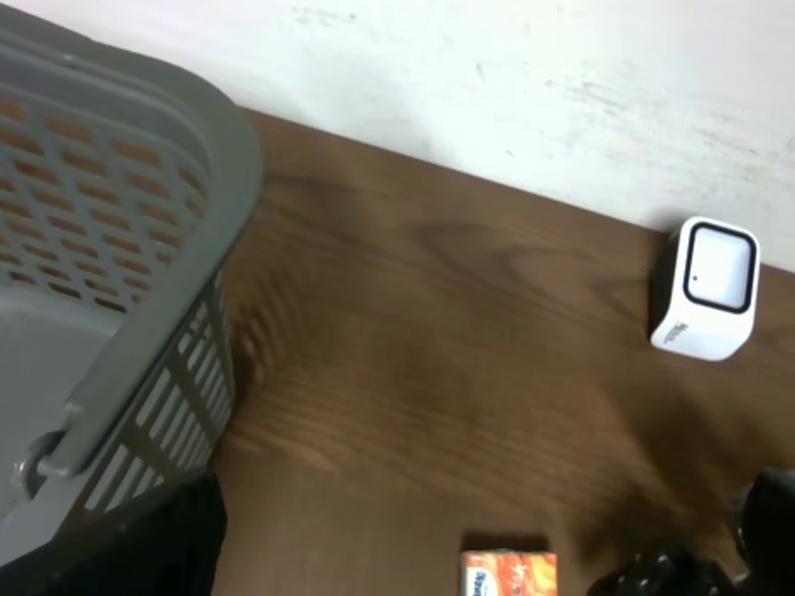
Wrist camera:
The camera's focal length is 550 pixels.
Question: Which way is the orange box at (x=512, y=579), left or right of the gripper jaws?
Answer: Right

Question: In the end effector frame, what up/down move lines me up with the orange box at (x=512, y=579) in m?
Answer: 0.288 m down

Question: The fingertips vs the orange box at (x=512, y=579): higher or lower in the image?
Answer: Higher

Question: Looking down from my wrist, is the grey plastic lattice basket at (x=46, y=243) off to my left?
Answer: Yes

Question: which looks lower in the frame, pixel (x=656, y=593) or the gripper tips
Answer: Pixel (x=656, y=593)

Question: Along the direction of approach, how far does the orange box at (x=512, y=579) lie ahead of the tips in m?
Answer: Approximately 0.202 m

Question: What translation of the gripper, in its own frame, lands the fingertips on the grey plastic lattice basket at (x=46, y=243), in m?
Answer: 0.301 m left; 0.056 m down; 0.285 m forward

